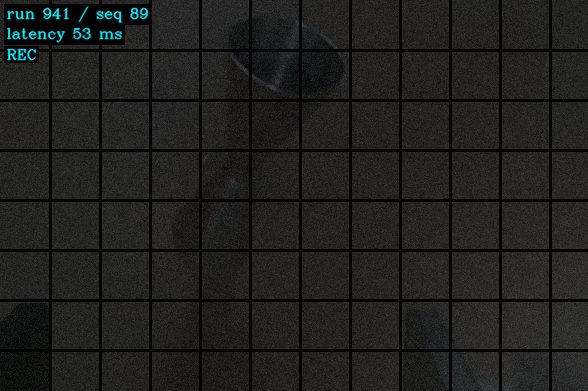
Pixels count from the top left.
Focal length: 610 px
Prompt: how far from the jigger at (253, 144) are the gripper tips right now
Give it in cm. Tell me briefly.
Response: Right now, the jigger at (253, 144) is 6.7 centimetres from the gripper tips.

